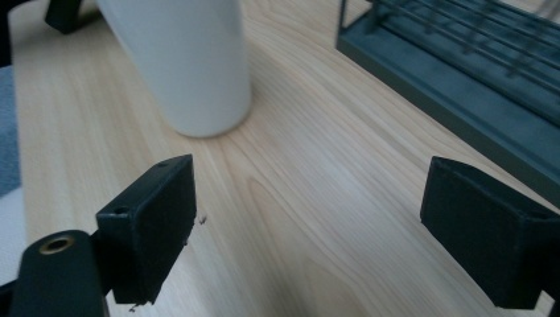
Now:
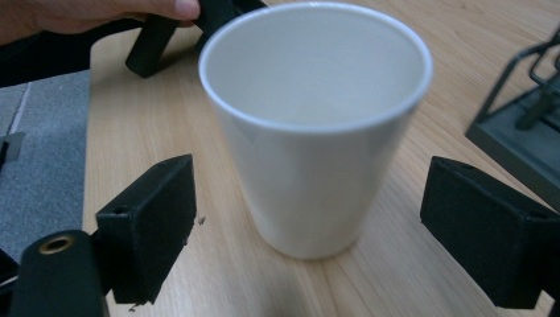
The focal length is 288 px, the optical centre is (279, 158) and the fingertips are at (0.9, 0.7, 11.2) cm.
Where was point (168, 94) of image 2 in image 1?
[91, 45]
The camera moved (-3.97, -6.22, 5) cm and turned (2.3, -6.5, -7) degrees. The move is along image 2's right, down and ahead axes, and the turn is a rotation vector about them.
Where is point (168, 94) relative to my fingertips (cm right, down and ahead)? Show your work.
Same point in image 1: (91, 45)
Lens distortion: small
Corrected for the turn = (91, 45) rotated by (-2.3, 6.5, 7) degrees = (150, 46)
Shift in y = 46 - 94 = -48 px
Pixels from centre = 46 - 158 = -112 px
Depth = (focal length · move down - pixels from centre · move ahead) / shift = (288 · (-6.22) - (-112) · 5) / (-48) = (-1791.36 - (-560)) / (-48) = -1231.36 / (-48) = 25.7 cm
Right of the camera = (x - centre x) · depth / focal length = (168 - 279) · 25.7 / 288 = -9.9 cm
Down from the camera = (y - centre y) · depth / focal length = (94 - 158) · 25.7 / 288 = -5.7 cm
From the fingertips = (right, down, depth) - fingertips = (-9.9, -5.7, 25.7) - (0.9, 0.7, 11.2) = (-10.8, -6.4, 14.5) cm
Would the fingertips close on that exact spot? no
